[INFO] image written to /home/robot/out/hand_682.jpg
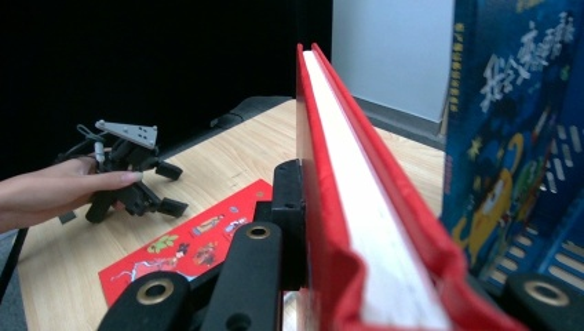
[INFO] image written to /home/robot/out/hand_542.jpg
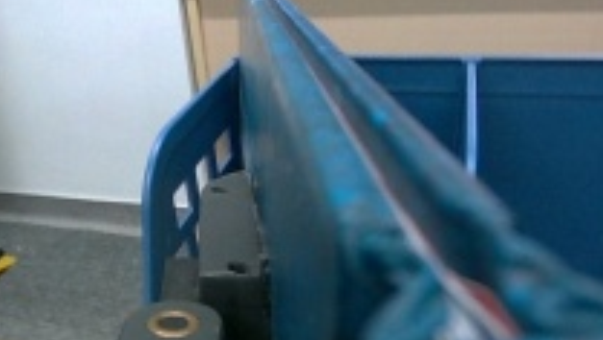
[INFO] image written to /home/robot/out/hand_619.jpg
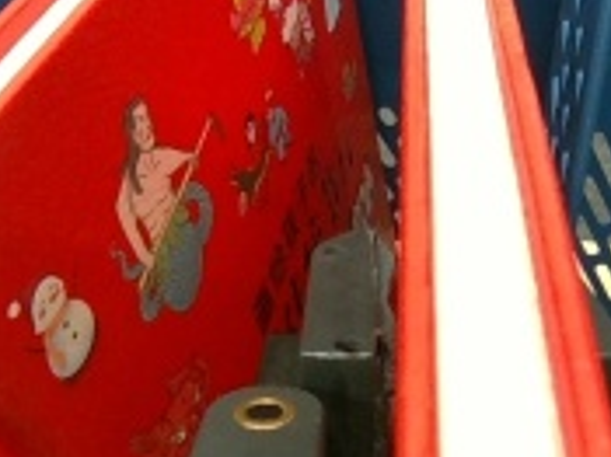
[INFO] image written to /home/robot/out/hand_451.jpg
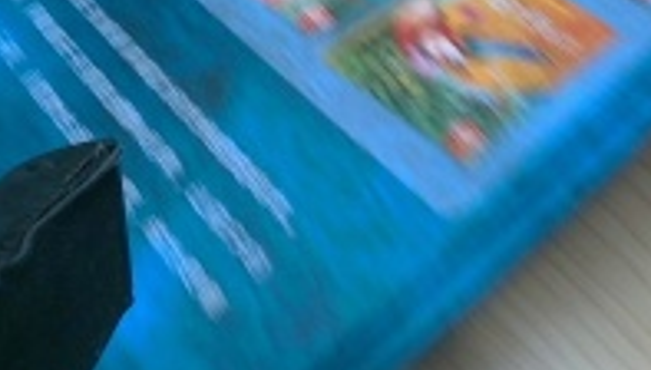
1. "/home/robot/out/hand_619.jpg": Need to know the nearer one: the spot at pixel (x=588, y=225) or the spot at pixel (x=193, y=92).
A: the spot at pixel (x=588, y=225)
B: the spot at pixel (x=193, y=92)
B
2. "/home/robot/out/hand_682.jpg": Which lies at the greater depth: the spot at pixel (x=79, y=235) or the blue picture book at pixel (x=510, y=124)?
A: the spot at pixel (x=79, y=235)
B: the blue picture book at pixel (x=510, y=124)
A
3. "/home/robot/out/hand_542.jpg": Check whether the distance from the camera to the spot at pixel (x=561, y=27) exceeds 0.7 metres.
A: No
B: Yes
B
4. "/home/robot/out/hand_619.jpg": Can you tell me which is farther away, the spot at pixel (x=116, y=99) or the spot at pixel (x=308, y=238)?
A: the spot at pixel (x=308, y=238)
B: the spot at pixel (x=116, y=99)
A
